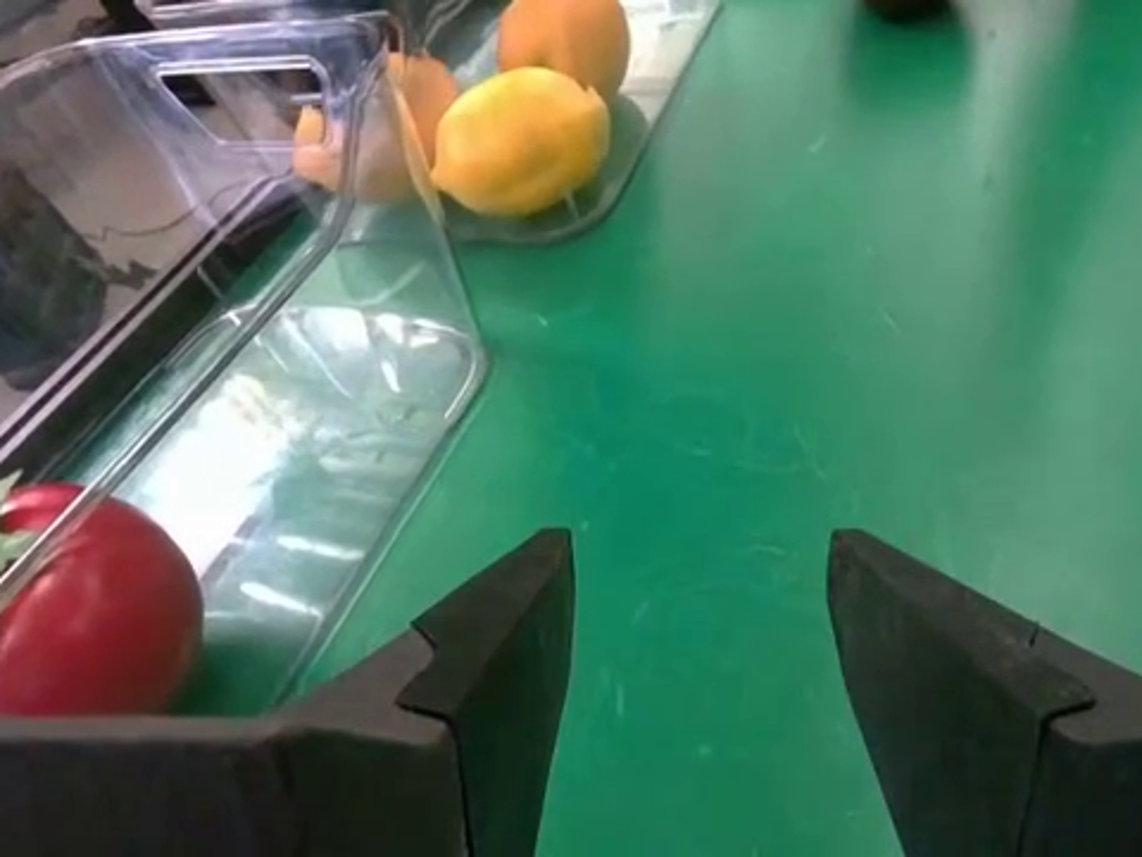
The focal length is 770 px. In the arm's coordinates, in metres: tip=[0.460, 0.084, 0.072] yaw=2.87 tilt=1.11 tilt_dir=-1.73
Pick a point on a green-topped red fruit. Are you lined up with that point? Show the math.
Green-topped red fruit: at (82, 651)
Spot straight below the gripper: (774, 764)
Gap right in the picture ≈ -0.141 m
Gap up in the picture ≈ 0.017 m
Picture right, in the arm's axes = (cos(yaw), sin(yaw)) = (cos(2.87), sin(2.87)) = (-0.963, 0.268)
Picture up, in the arm's axes = (-sin(yaw), cos(yaw)) = (-0.268, -0.963)
Move = gap right * picture right + gap up * picture up = -0.141 * (-0.963, 0.268) + 0.017 * (-0.268, -0.963) = (0.131, -0.054) m
Target = tip + move = (0.460, 0.084) + (0.131, -0.054) = (0.591, 0.030) m
Length of the move = sqrt(0.131^2 + (-0.054)^2) = 0.142 m
Lined up (within 0.02 m)? 0.142 >= 0.02, so no
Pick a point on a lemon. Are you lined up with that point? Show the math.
Lemon: at (522, 134)
Spot straight below the gripper: (774, 764)
Gap right in the picture ≈ -0.061 m
Gap up in the picture ≈ 0.216 m
Picture right, in the arm's axes = (cos(yaw), sin(yaw)) = (cos(2.87), sin(2.87)) = (-0.963, 0.268)
Picture up, in the arm's axes = (-sin(yaw), cos(yaw)) = (-0.268, -0.963)
Move = gap right * picture right + gap up * picture up = -0.061 * (-0.963, 0.268) + 0.216 * (-0.268, -0.963) = (0.001, -0.224) m
Target = tip + move = (0.460, 0.084) + (0.001, -0.224) = (0.461, -0.140) m
Length of the move = sqrt(0.001^2 + (-0.224)^2) = 0.224 m
Lined up (within 0.02 m)? 0.224 >= 0.02, so no
